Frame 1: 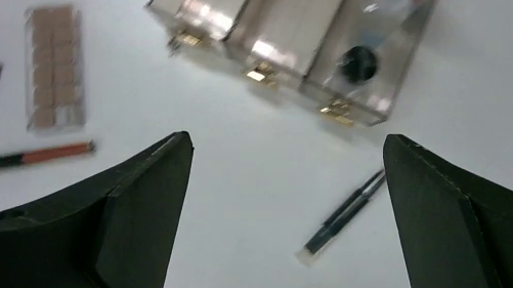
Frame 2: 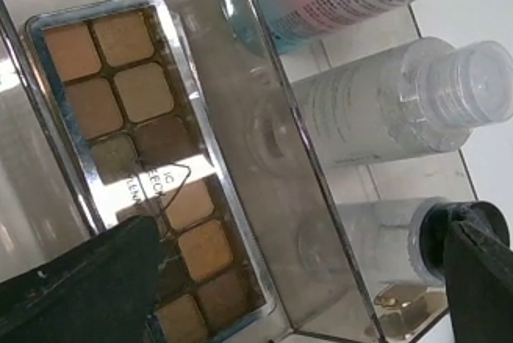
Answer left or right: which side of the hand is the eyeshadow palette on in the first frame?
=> Left
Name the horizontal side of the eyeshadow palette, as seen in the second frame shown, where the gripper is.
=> Right
